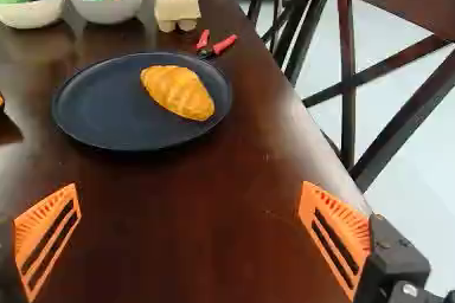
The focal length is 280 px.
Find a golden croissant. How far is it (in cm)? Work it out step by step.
Location: (179, 90)
Endpoints: (166, 109), (191, 71)
Apparent size = sqrt((191 - 166)**2 + (109 - 71)**2) = 45 px
Real size ~ 6.3 cm
Depth = focal length * real size / apparent size = 280 * 6.3 / 45 = 39.2 cm
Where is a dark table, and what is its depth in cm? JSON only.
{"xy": [154, 302], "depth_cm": 22.1}
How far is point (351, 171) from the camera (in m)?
0.600
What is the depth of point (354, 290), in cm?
12.0
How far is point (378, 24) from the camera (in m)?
2.470
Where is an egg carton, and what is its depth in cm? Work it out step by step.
Location: (179, 2)
Endpoints: (153, 9), (198, 6)
Apparent size = sqrt((198 - 153)**2 + (9 - 6)**2) = 45 px
Real size ~ 9.5 cm
Depth = focal length * real size / apparent size = 280 * 9.5 / 45 = 59.1 cm
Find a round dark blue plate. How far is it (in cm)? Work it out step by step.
Location: (95, 124)
Endpoints: (51, 116), (232, 90)
Apparent size = sqrt((232 - 51)**2 + (116 - 90)**2) = 183 px
Real size ~ 25.7 cm
Depth = focal length * real size / apparent size = 280 * 25.7 / 183 = 39.3 cm
